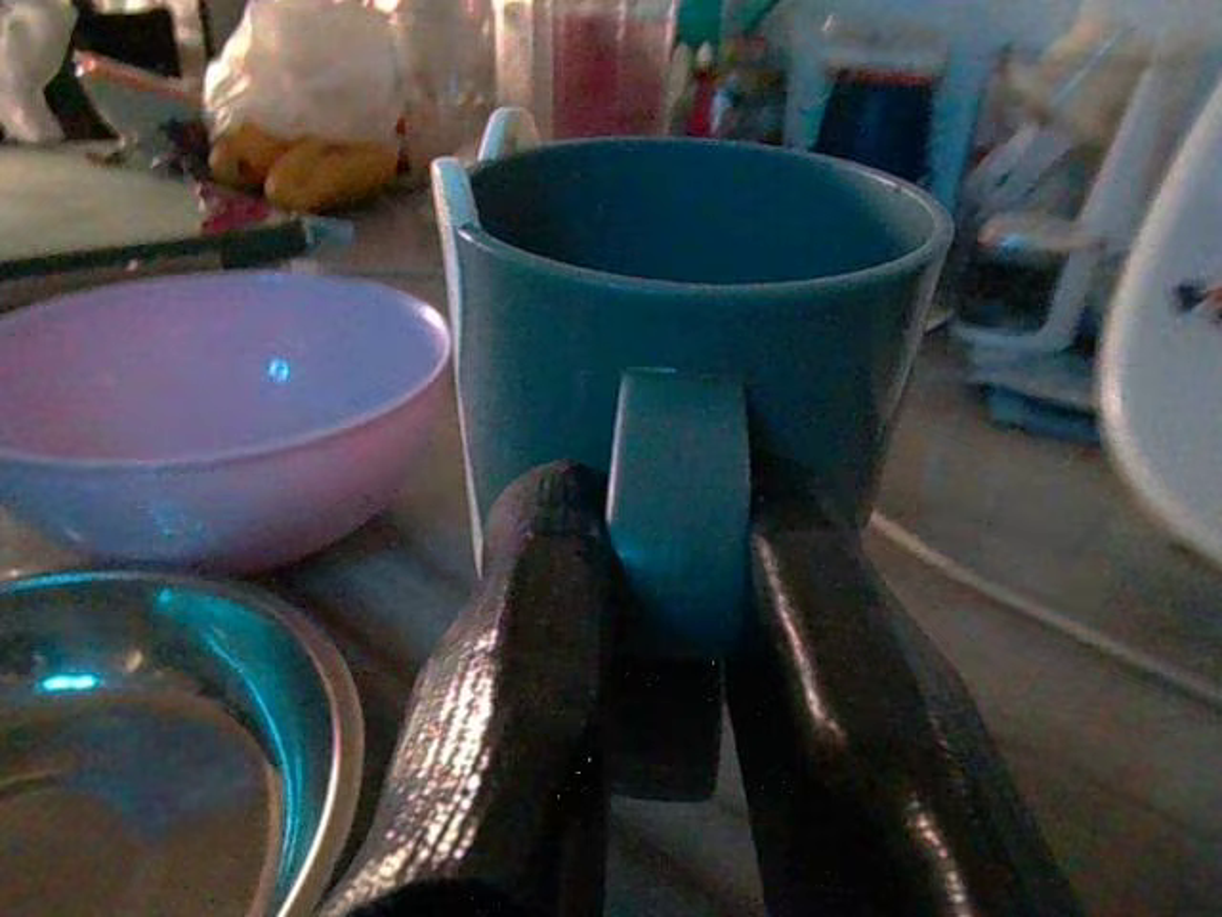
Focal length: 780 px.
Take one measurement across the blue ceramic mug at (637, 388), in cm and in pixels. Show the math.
Real size ~ 6.4 cm
Opposite edges: (454, 361), (890, 427)
Size in the image = sqrt((890 - 454)**2 + (427 - 361)**2) = 441 px
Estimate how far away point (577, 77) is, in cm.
50.0
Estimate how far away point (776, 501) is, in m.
0.076
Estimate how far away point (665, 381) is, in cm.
8.5
